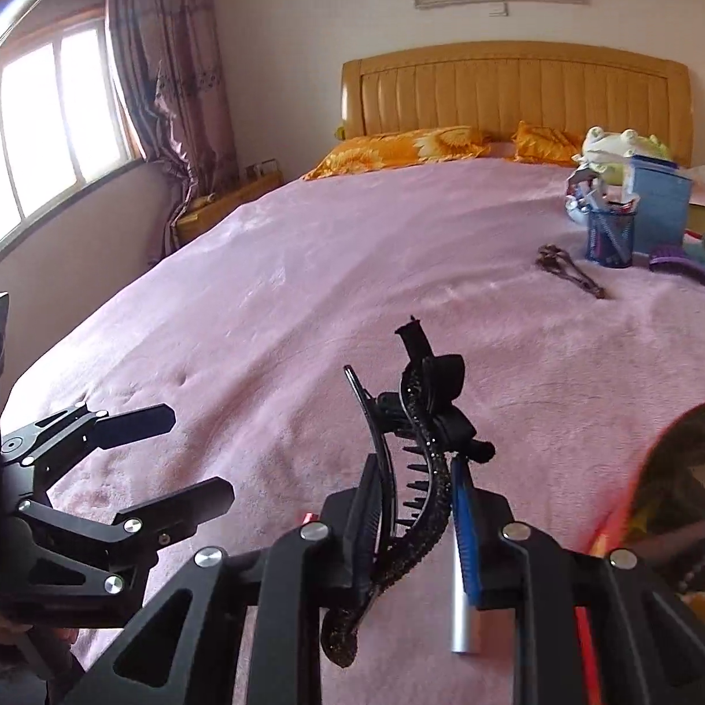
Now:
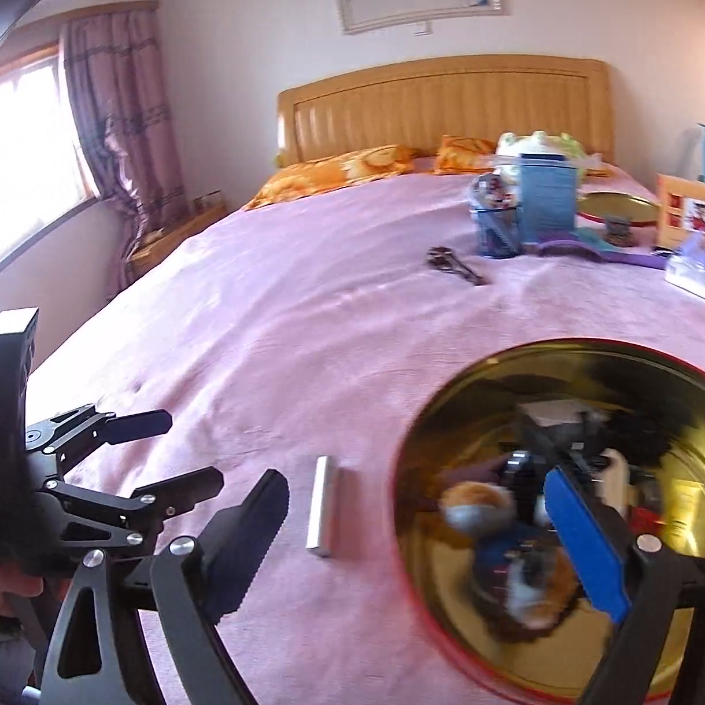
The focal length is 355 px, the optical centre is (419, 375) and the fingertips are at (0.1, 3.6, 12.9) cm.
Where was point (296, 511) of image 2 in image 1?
[427, 593]
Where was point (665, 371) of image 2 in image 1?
out of view
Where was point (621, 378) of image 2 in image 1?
out of view
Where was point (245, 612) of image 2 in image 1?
out of view
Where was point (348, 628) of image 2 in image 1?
out of view
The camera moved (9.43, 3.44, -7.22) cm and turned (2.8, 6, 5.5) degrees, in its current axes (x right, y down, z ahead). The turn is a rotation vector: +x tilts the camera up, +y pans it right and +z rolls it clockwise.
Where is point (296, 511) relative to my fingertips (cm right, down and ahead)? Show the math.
Match in image 1: (427, 593)
Lens distortion: too large to triangulate
Depth by eye ≈ 24.8 cm
Right of the camera ≈ -9.5 cm
Down from the camera ≈ 10.5 cm
From the fingertips = (right, down, depth) - fingertips = (-9.5, 10.5, 24.8) - (0.1, 3.6, 12.9) = (-9.6, 6.9, 11.9) cm
Would the fingertips close on that exact spot? no
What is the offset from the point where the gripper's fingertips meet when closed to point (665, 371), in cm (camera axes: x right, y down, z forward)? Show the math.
Match in image 1: out of view, so can't triangulate
Depth by eye ≈ 23.9 cm
Right of the camera ≈ 20.2 cm
Down from the camera ≈ -0.4 cm
From the fingertips = (right, down, depth) - fingertips = (20.2, -0.4, 23.9) - (0.1, 3.6, 12.9) = (20.1, -4.0, 11.0) cm
Would the fingertips close on that exact spot? no
